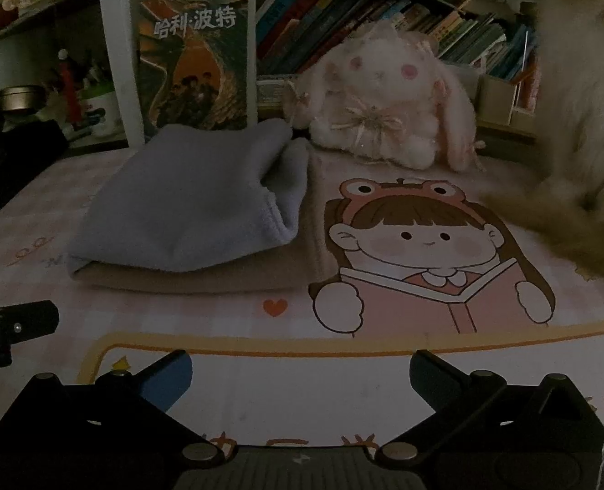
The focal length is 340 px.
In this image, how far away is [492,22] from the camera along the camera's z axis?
15.60 inches

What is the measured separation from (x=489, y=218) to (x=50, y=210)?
1.687 ft

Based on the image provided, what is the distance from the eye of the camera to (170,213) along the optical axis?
0.228m

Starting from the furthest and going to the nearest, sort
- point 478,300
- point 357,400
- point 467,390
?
point 478,300 → point 357,400 → point 467,390

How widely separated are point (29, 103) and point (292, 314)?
0.672m

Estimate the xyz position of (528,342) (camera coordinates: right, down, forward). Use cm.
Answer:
(16.1, 6.6, 19.5)

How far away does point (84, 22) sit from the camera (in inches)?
21.03

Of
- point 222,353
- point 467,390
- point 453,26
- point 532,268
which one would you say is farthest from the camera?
point 453,26

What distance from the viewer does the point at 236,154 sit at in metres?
0.285

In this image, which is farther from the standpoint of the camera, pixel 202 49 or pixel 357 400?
pixel 202 49

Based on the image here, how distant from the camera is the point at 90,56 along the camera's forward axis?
566mm

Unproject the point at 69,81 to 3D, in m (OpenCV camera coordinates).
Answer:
(-0.388, -0.287, 0.427)

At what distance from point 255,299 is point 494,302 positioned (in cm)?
17.8

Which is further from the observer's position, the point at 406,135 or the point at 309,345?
the point at 406,135

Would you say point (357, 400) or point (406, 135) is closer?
point (357, 400)

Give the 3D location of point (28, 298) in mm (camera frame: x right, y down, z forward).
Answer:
(-247, 42, 230)

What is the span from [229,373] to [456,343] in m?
0.145

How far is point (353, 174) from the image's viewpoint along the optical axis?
37.7 centimetres

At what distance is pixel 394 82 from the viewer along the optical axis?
0.339 meters

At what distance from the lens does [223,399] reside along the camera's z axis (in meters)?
0.172

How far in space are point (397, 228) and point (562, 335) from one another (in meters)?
0.171

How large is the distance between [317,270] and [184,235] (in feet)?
0.288

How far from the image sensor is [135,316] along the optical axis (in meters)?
0.218
